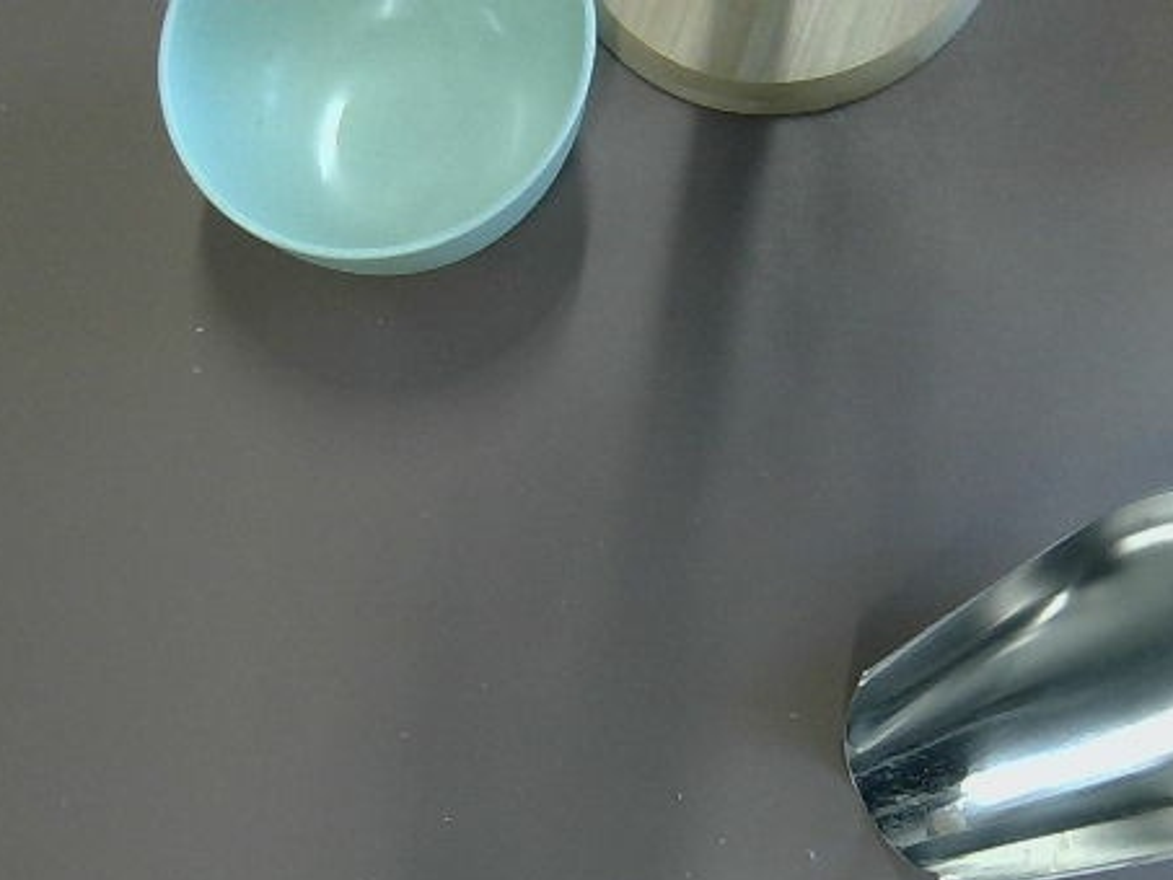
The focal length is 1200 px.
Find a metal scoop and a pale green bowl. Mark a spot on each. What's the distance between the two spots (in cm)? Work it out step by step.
Metal scoop: at (1119, 687), depth ~ 33.3 cm
Pale green bowl: at (376, 117), depth ~ 41.0 cm
Difference in the image plane ~ 29.0 cm
Depth difference = 41.0 - 33.3 = 7.7 cm
Total distance = sqrt(difference in the image plane**2 + depth difference**2) = sqrt(29.0**2 + 7.7**2) = 30.0 cm
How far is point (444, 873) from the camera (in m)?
0.382
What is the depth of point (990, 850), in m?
0.349
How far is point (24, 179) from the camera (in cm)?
43.3
